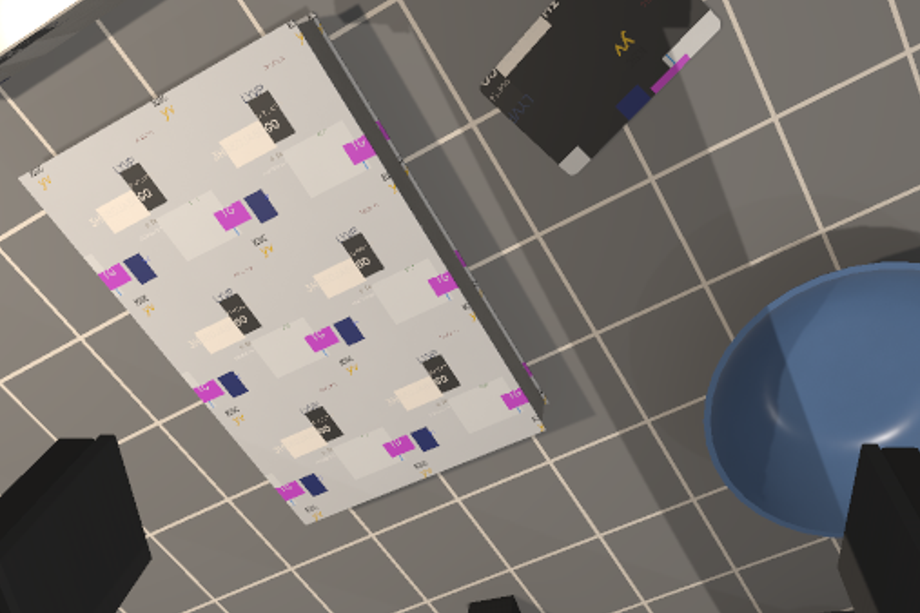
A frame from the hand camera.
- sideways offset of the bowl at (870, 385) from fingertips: 15 cm to the right.
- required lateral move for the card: Right.
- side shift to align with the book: 11 cm to the left.
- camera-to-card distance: 32 cm.
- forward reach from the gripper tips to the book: 24 cm.
